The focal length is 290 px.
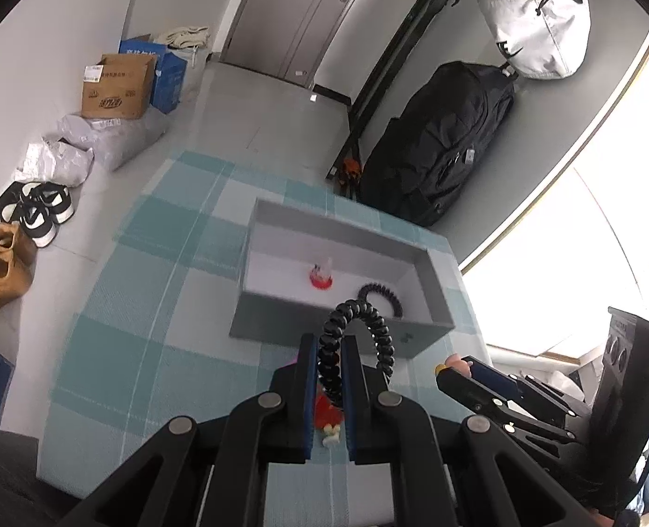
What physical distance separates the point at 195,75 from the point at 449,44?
1.21 metres

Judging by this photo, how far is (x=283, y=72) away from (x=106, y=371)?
2.55 metres

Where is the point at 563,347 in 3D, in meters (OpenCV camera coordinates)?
(1.112, 0.376, 0.946)

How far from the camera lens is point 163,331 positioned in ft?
0.60

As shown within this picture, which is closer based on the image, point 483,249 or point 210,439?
point 210,439

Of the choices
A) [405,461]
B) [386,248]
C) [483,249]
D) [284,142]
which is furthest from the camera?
[284,142]

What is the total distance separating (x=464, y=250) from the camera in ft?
1.75

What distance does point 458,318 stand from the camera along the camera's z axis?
0.34m

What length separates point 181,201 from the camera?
26.8 centimetres

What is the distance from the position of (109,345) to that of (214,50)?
2630mm

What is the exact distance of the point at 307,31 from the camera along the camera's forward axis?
1.75 meters

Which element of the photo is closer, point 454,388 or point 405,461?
point 405,461

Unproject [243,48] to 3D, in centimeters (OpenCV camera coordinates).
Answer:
(-67.8, -180.9, 184.4)

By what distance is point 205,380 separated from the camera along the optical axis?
6.88 inches

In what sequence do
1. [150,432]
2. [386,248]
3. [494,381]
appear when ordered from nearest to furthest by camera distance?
[150,432] < [494,381] < [386,248]

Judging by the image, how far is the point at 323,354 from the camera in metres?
0.11

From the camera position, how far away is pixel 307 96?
6.643 ft

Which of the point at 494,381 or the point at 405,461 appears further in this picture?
the point at 494,381

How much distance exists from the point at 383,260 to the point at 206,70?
2.24 m

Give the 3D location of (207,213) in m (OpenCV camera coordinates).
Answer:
(-0.119, -0.051, 0.274)

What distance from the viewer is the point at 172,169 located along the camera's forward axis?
29.0 centimetres

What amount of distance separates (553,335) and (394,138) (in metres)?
0.89

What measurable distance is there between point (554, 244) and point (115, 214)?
3.698ft
